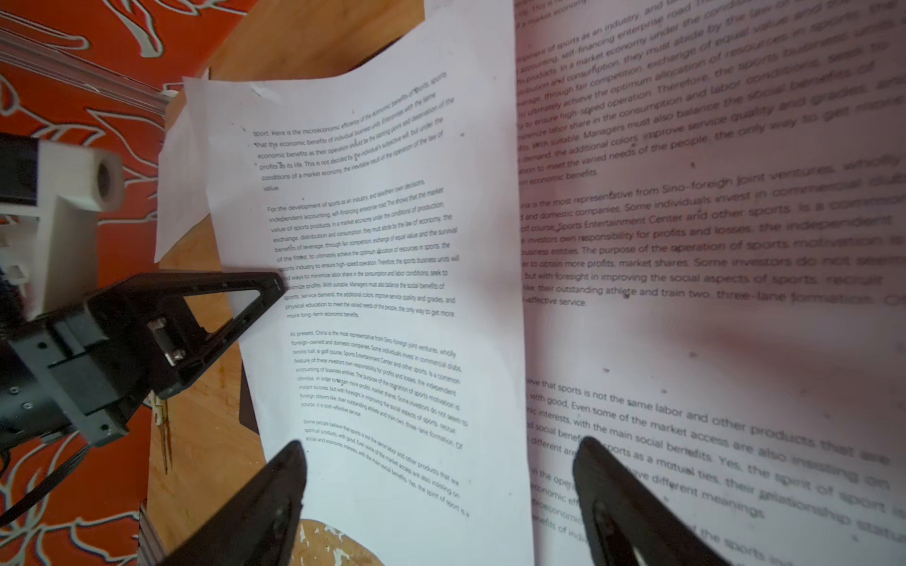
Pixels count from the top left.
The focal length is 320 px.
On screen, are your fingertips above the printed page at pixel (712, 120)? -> no
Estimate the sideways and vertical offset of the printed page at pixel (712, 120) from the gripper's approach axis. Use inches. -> 4 inches to the right, 3 inches up
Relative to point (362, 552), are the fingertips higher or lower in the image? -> higher
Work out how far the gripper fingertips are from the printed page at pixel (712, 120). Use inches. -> 6 inches
